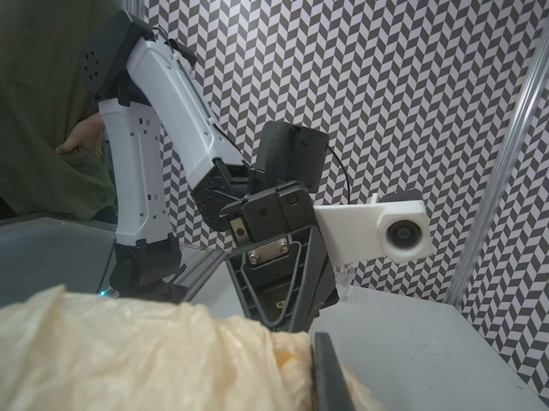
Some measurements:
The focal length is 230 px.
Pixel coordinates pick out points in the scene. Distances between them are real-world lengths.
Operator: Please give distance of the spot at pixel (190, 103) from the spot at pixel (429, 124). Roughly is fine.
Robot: 580 mm
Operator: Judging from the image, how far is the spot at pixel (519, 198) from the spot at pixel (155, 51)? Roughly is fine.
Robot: 773 mm
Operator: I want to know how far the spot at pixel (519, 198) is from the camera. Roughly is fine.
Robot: 507 mm
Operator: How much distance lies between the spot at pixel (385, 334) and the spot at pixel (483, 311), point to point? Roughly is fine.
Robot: 290 mm
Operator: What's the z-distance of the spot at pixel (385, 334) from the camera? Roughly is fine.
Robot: 494 mm
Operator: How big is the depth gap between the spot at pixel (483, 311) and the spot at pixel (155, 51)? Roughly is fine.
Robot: 250 mm
